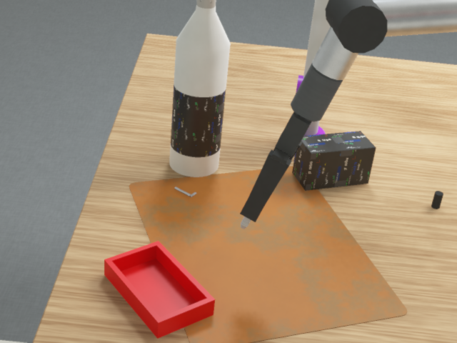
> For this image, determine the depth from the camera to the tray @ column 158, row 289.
approx. 1.08 m
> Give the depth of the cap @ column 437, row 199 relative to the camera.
approx. 1.31 m
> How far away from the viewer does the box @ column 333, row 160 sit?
approx. 1.31 m
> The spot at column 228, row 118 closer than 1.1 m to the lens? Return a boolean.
false
